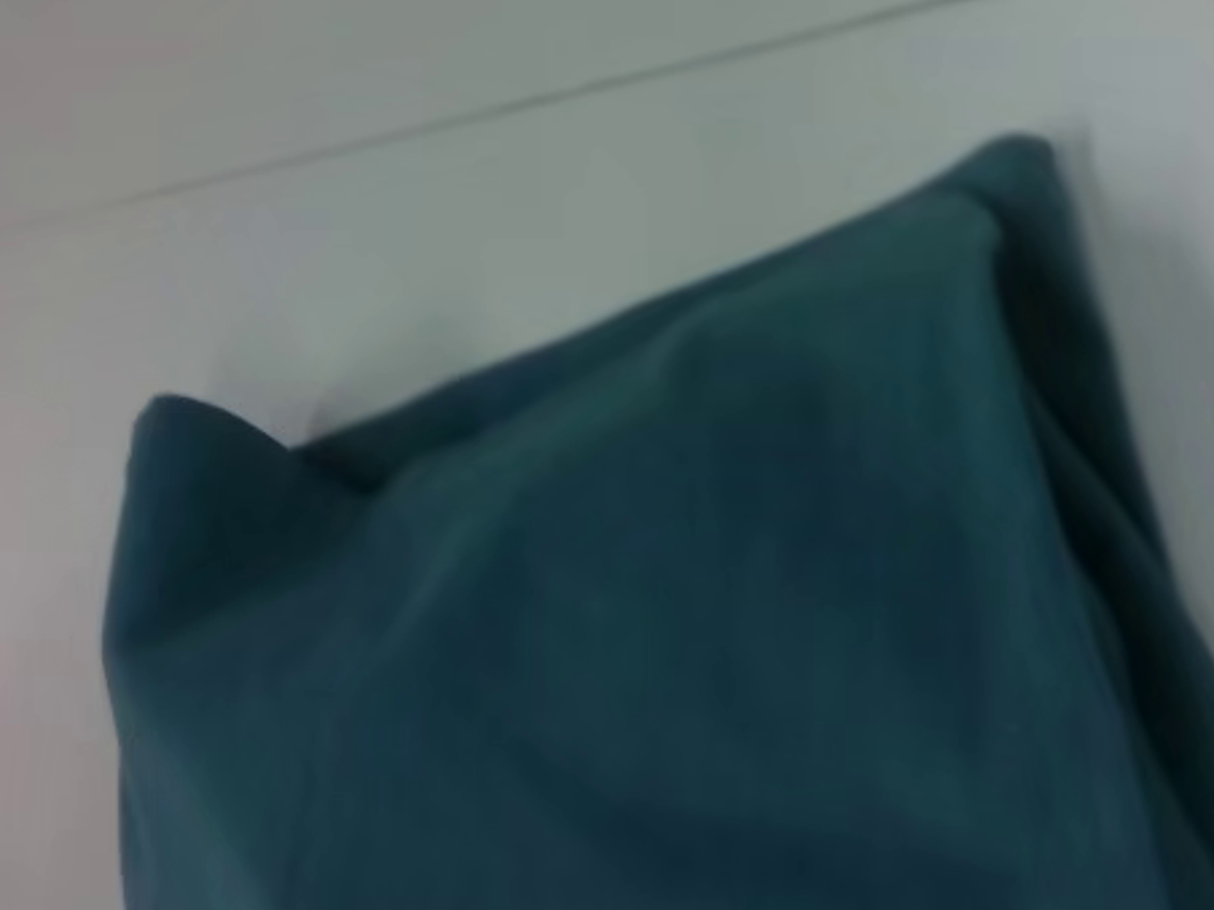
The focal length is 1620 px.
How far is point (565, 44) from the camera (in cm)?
44.0
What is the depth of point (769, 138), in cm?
38.8
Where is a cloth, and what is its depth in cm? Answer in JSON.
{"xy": [742, 634], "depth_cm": 28.1}
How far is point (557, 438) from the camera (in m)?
0.323
